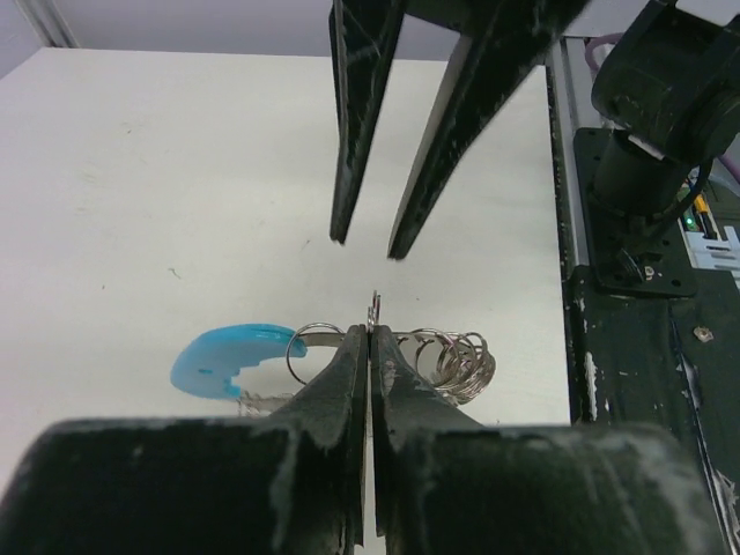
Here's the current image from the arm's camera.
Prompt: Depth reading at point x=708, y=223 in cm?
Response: 37.2

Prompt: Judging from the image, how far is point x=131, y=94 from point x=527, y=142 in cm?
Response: 47.6

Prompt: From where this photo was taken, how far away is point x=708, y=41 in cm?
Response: 25.8

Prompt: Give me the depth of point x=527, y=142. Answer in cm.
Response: 45.1

